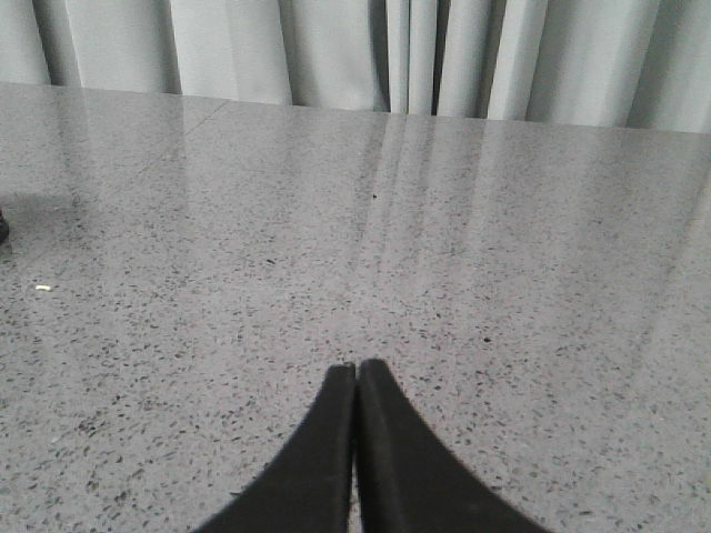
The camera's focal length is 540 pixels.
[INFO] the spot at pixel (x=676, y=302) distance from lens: 11.6 inches
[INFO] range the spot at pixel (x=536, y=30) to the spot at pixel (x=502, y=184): 9.6 inches
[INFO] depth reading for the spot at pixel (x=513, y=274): 12.3 inches
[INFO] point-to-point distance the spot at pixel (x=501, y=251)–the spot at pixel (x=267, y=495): 11.4 inches
